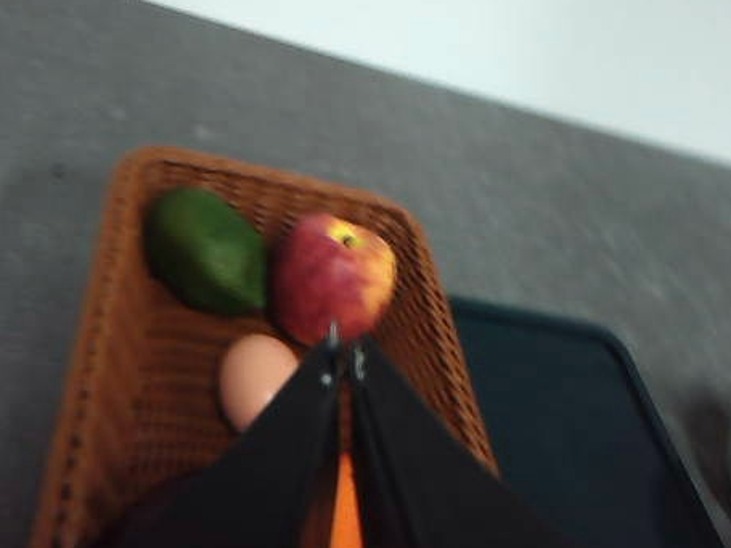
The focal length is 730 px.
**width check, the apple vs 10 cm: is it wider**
no

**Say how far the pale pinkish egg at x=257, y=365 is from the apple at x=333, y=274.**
6.4 cm or so.

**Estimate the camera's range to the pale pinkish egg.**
It's 35.9 cm away.

